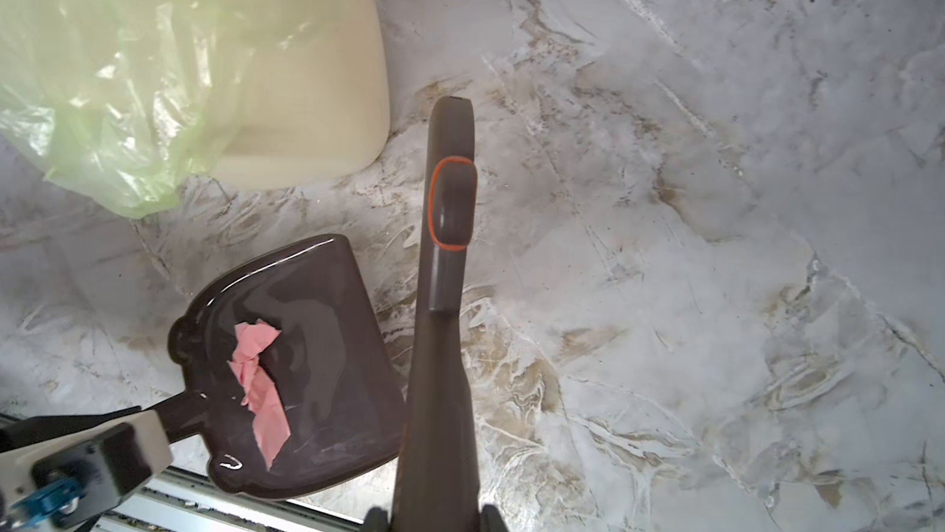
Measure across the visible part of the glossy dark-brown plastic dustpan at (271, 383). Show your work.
Physical size ~ 16.7 cm
Edges: (232, 270), (310, 493)
Size in the image = sqrt((310 - 232)**2 + (493 - 270)**2) = 236 px
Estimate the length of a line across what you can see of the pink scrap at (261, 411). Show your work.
Physical size ~ 10.1 cm
Edges: (252, 325), (267, 469)
Size in the image = sqrt((267 - 252)**2 + (469 - 325)**2) = 145 px
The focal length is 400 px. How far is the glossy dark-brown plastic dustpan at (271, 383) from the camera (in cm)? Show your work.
Depth = focal length * physical size / size in the image = 400 * 16.7 / 236 = 28.3 cm
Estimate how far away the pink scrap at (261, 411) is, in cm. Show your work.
Depth = focal length * physical size / size in the image = 400 * 10.1 / 145 = 27.9 cm
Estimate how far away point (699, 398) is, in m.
0.342
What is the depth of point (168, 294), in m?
0.405
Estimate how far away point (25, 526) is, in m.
0.182
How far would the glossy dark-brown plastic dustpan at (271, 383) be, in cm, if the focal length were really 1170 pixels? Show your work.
Depth = focal length * physical size / size in the image = 1170 * 16.7 / 236 = 82.8 cm
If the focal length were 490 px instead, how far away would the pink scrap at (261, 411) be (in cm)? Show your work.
Depth = focal length * physical size / size in the image = 490 * 10.1 / 145 = 34.1 cm
